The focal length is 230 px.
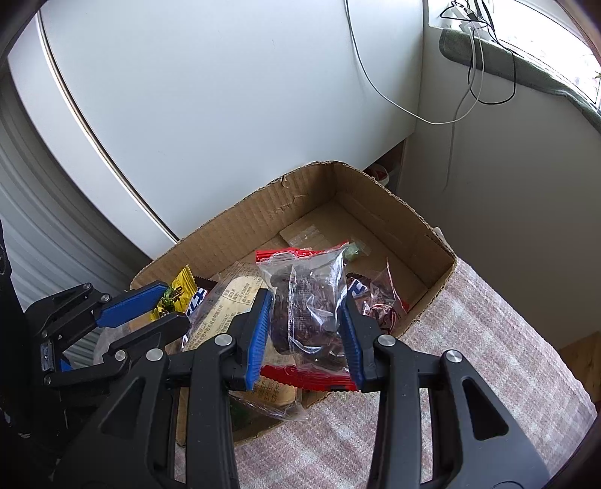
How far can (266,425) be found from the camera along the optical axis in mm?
112

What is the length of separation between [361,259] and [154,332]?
18.9 centimetres

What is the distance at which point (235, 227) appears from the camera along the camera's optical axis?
0.222 metres

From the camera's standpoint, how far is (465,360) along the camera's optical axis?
2.27 inches

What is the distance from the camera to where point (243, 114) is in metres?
0.232

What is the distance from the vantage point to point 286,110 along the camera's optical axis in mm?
265

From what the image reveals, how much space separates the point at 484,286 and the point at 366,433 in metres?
0.186

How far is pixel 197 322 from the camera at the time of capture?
14.3 cm

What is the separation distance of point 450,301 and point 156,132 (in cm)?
32.8

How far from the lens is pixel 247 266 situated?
0.241m

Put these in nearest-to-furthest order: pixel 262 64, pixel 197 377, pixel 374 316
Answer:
pixel 197 377, pixel 374 316, pixel 262 64

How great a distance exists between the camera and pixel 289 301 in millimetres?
103

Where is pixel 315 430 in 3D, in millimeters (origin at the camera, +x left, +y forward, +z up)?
(-12, 144, -161)

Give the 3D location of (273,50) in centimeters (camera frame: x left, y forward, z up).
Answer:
(3.2, 19.7, 21.1)

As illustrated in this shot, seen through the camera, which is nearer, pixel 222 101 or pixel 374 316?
pixel 374 316

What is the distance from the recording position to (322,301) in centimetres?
10.3

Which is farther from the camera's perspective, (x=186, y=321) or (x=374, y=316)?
(x=374, y=316)

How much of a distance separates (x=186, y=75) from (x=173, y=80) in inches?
0.52

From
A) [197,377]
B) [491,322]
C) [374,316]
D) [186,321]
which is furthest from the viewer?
[491,322]

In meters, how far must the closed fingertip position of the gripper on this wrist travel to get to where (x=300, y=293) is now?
0.027

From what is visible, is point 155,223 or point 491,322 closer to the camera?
point 491,322

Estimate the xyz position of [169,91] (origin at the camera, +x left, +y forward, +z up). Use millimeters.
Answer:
(124, 160, 137)

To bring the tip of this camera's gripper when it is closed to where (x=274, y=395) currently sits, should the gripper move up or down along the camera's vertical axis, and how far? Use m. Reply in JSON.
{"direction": "down", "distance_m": 0.050}

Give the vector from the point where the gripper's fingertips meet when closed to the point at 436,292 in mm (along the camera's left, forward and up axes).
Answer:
(-91, 8, -1)

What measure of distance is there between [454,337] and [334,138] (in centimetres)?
33.3

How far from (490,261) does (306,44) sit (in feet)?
2.377

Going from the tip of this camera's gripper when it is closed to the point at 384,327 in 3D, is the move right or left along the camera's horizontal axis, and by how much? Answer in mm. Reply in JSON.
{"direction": "right", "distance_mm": 54}
